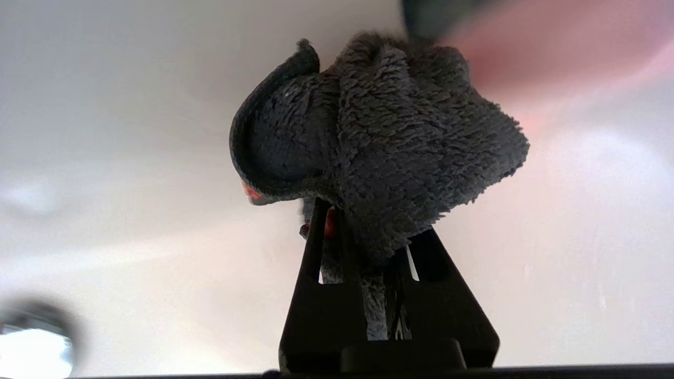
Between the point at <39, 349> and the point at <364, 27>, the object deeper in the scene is the point at <39, 349>.
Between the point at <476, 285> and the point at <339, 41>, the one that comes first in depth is the point at <339, 41>.
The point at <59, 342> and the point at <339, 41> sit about 29.8 centimeters from each other.
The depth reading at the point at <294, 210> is 24.6 centimeters.
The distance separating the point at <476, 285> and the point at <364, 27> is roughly 20.0 centimeters.
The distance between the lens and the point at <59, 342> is 25.4 centimeters.
